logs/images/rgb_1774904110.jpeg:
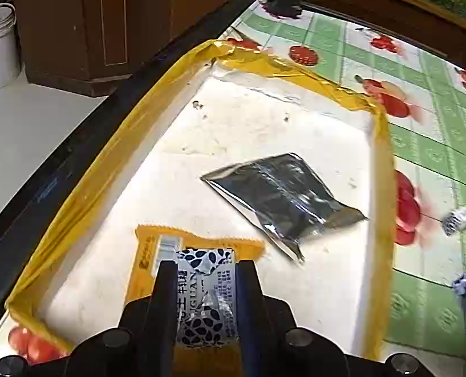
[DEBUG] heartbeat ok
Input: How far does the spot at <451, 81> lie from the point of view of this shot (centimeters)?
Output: It's 50.1 cm away.
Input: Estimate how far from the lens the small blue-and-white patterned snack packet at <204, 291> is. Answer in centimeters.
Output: I'd estimate 11.8 cm.
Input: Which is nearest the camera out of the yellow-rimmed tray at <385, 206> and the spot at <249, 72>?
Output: Pretty sure it's the yellow-rimmed tray at <385, 206>.
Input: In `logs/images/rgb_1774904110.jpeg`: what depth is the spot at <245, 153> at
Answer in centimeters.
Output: About 29.1 cm.
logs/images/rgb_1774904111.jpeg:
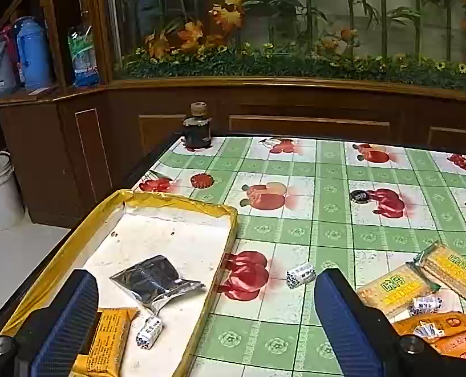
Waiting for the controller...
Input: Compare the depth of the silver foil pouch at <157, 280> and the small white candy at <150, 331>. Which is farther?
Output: I'd go with the silver foil pouch.
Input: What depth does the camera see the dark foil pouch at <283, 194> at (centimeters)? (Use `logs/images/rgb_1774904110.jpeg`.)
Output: Depth: 23.9 cm.
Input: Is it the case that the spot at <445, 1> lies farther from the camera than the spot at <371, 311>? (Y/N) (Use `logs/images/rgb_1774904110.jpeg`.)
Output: Y.
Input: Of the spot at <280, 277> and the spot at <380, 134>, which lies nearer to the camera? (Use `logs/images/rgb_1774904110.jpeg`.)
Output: It's the spot at <280, 277>.
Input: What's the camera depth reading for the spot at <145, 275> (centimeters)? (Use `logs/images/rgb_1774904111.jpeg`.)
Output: Depth: 39.2 cm.
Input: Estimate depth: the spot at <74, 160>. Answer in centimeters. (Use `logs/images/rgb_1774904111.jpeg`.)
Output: It's 155.4 cm away.
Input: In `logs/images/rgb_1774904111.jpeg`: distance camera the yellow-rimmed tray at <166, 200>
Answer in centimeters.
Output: It's about 50.7 cm away.
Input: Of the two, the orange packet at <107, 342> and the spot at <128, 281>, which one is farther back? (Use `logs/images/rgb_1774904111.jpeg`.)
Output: The spot at <128, 281>, it's more distant.
